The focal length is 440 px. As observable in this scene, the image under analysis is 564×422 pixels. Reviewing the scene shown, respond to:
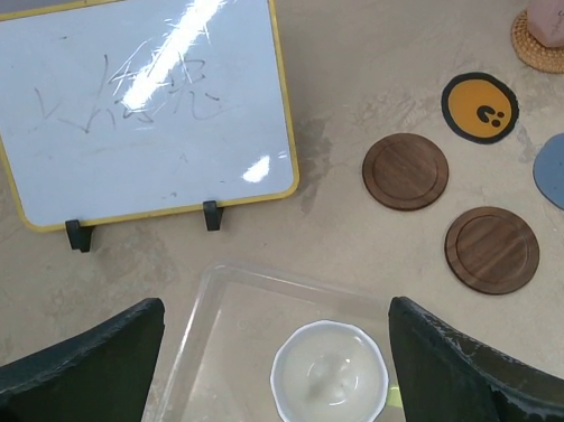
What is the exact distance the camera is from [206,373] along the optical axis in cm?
42.1

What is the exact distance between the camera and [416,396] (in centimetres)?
11.1

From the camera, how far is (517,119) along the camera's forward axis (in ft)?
1.542

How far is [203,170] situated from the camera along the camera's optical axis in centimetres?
45.0

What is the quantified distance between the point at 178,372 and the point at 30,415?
0.377 m

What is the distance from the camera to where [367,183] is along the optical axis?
46.3 cm

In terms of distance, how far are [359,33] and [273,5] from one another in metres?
0.166

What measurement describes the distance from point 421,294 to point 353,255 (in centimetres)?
7.6

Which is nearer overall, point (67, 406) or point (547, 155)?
point (67, 406)

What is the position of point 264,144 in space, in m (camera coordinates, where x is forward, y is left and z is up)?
(0.441, 0.018, 0.066)

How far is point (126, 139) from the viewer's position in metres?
0.448

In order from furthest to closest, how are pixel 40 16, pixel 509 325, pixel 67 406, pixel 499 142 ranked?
pixel 499 142, pixel 40 16, pixel 509 325, pixel 67 406

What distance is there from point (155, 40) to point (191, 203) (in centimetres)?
15.9

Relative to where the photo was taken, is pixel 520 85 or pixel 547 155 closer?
pixel 547 155

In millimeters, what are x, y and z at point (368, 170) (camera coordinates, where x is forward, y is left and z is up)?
(468, -93, 43)

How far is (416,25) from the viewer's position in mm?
533

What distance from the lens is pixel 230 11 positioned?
1.370ft
